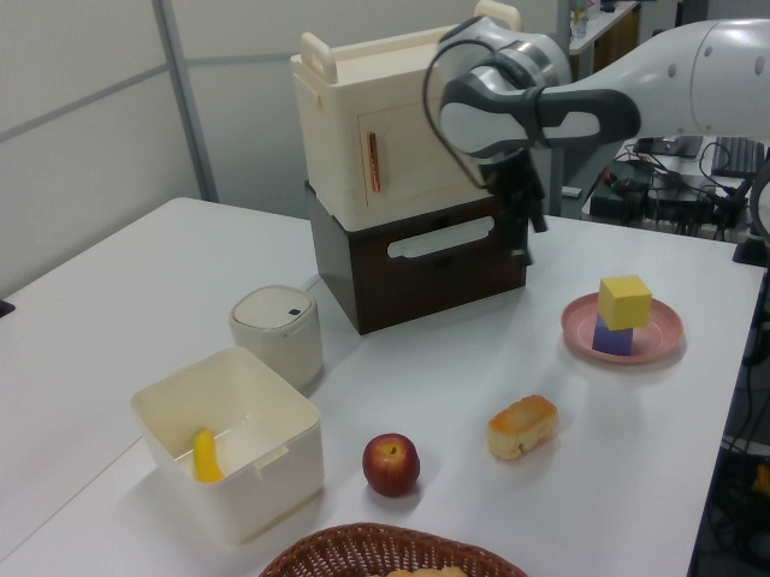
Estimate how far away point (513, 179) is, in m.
1.025
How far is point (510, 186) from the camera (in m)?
1.030
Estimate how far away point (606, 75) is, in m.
0.741
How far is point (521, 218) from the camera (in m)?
1.066
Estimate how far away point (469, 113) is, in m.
0.847
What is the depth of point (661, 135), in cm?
75.2
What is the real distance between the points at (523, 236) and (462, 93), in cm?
27.6
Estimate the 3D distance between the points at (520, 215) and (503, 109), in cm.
26.7
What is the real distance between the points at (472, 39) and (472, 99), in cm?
12.9
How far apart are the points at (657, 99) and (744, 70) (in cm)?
8.5
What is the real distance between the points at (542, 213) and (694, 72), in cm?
45.6
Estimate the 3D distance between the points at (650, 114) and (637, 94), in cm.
2.5
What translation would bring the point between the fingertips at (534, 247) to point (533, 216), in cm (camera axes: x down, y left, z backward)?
-4.8, -0.2, -2.1
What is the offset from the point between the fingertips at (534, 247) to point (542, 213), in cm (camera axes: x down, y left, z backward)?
-5.2, -1.3, -1.1
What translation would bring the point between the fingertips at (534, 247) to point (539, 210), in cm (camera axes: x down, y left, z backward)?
-5.6, -1.0, -1.1
